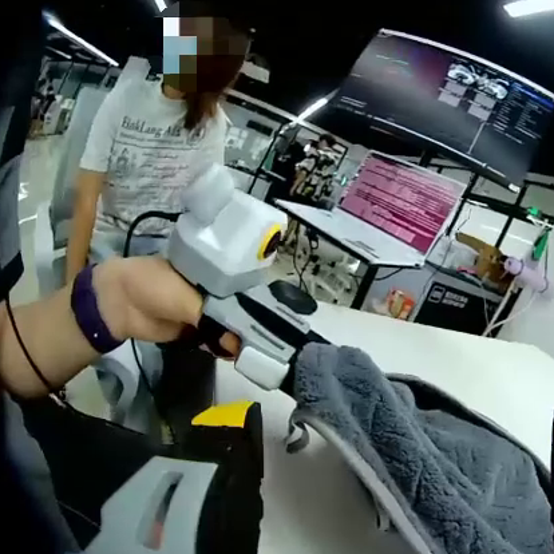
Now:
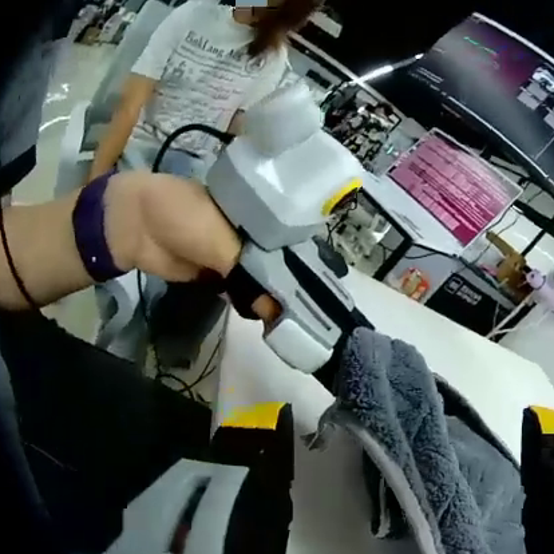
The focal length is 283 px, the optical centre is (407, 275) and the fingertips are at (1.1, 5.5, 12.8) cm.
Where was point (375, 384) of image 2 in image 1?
[320, 381]
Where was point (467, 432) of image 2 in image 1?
[452, 420]
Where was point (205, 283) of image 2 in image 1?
[186, 339]
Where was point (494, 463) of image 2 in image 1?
[486, 444]
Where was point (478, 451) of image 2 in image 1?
[463, 434]
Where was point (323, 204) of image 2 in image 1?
[256, 251]
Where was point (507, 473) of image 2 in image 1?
[505, 451]
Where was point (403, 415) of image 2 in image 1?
[357, 406]
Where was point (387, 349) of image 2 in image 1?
[333, 355]
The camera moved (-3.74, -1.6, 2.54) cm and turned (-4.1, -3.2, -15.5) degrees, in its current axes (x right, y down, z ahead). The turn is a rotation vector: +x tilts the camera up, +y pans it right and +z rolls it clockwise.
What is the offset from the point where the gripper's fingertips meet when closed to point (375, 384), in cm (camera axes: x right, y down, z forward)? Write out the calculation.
Same point in image 1: (320, 381)
Lens distortion: too large to triangulate
Depth: about 12.5 cm
Right of the camera: about -1.5 cm
Down from the camera: about 5.1 cm
From the fingertips = (right, down, depth) - fingertips = (-1.5, 5.1, 12.5) - (1.1, 5.5, 12.8) = (-2.6, -0.4, -0.3) cm
Is that point where the fingertips would close? maybe
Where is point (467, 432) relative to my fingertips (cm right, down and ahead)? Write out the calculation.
Same point in image 1: (452, 420)
Lens distortion: too large to triangulate
Depth: about 24.6 cm
Right of the camera: about 5.9 cm
Down from the camera: about 15.6 cm
From the fingertips = (right, down, depth) - fingertips = (5.9, 15.6, 24.6) - (1.1, 5.5, 12.8) = (4.8, 10.1, 11.8) cm
Is that point where the fingertips would close? no
